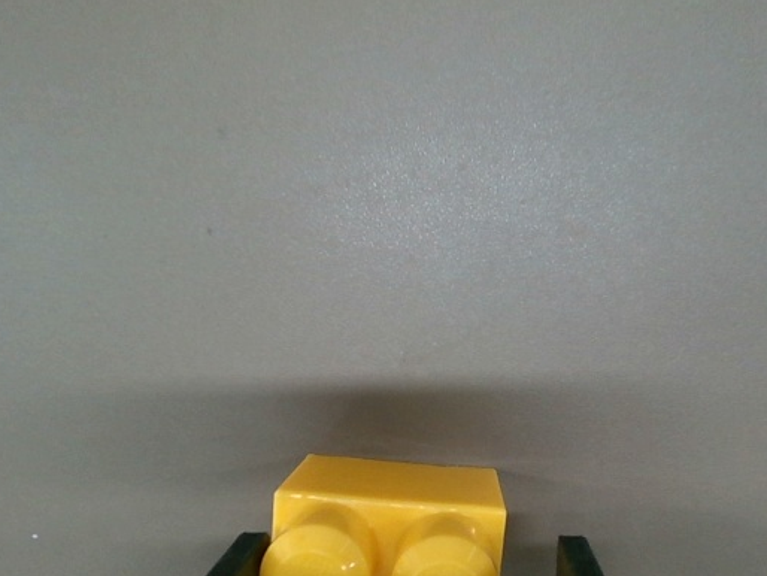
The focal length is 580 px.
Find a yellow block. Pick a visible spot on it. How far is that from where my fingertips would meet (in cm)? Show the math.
Where the fingertips would meet: pixel (414, 556), depth: about 16.4 cm
Yellow block: pixel (402, 539), depth: about 14.8 cm
Ahead = object depth - fingertip depth = 14.8 - 16.4 = -1.6 cm
Right of the fingertips: about -0.2 cm
Down from the fingertips: about -1.1 cm
Total distance = sqrt(ahead^2 + right^2 + down^2) = sqrt((-1.6)^2 + (-0.2)^2 + (-1.1)^2) = 2.0 cm
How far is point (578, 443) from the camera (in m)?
0.188
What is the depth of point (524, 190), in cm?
18.3
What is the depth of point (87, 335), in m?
0.182
